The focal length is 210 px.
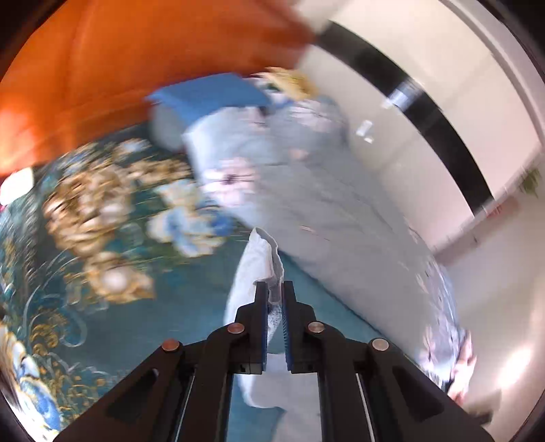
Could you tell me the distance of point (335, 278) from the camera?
0.516m

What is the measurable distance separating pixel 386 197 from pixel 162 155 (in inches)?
56.40

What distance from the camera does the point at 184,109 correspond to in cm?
45.0

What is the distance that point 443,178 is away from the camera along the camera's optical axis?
1237mm

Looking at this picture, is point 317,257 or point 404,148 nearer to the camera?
point 317,257

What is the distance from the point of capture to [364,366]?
64mm

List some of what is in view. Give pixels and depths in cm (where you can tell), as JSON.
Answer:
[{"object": "orange wooden headboard", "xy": [136, 51]}, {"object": "blue pillow", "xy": [211, 91], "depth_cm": 53.1}]

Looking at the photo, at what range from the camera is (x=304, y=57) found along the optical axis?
45.60 inches

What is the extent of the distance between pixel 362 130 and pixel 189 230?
57.92 inches

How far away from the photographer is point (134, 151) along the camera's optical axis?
446 millimetres

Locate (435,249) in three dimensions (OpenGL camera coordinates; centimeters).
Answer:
(161.0, -16.3, -158.4)

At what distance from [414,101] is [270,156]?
4.400ft

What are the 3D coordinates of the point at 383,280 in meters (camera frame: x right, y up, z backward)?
(0.382, -0.163, -0.633)

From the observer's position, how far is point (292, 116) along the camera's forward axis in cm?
72.1

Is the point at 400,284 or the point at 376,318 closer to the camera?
the point at 376,318

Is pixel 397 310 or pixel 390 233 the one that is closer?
pixel 397 310

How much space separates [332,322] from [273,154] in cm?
52.0

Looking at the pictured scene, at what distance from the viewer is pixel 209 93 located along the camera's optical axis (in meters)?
0.523
